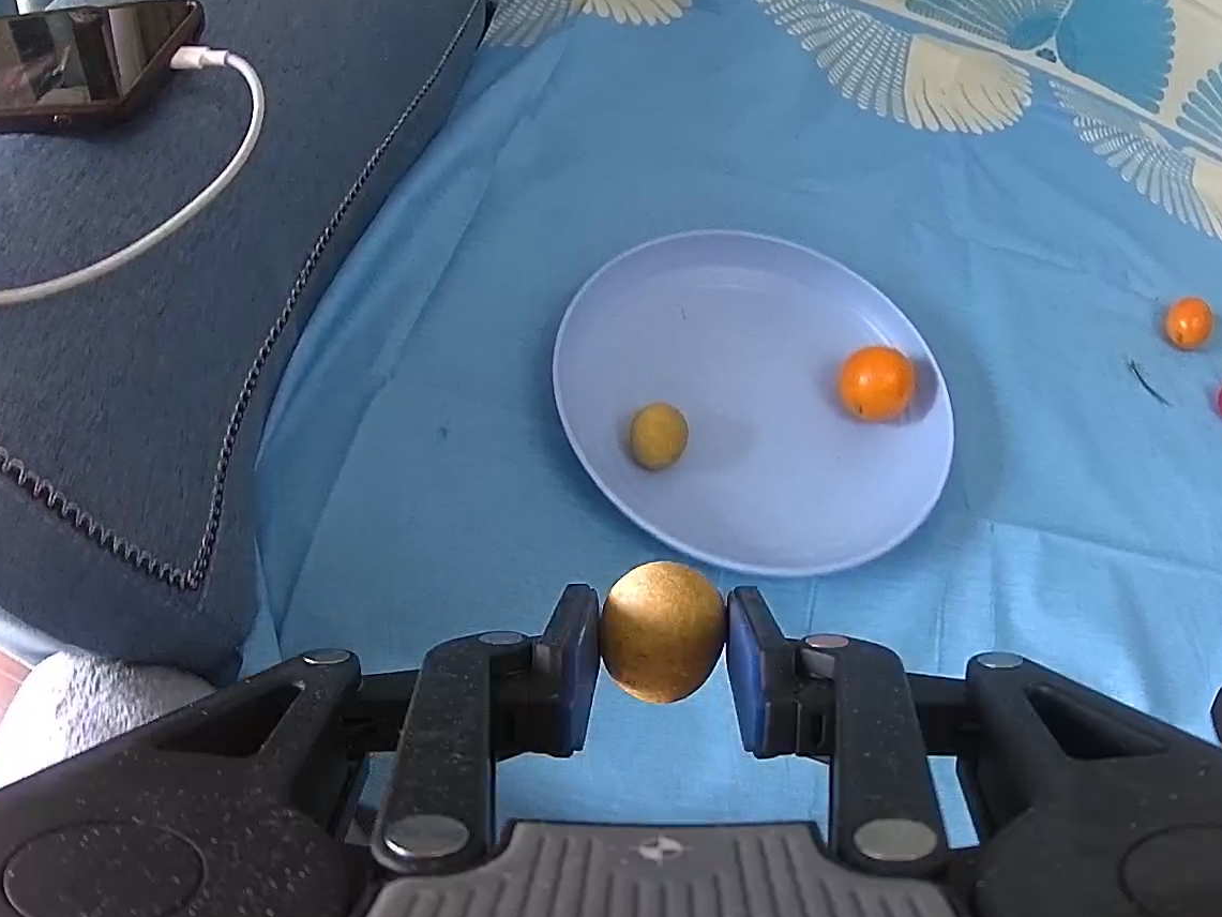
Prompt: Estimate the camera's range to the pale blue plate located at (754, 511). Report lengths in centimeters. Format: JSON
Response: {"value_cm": 36.1}

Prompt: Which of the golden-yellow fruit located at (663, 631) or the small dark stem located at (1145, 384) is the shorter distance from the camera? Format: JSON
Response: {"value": "golden-yellow fruit"}

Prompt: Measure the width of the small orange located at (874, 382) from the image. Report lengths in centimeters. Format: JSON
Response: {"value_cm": 4.1}

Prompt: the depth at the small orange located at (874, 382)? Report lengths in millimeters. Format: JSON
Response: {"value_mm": 385}

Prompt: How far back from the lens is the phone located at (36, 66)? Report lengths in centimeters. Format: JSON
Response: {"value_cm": 22.3}

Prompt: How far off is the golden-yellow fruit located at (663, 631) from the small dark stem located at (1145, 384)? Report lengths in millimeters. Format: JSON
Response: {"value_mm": 455}

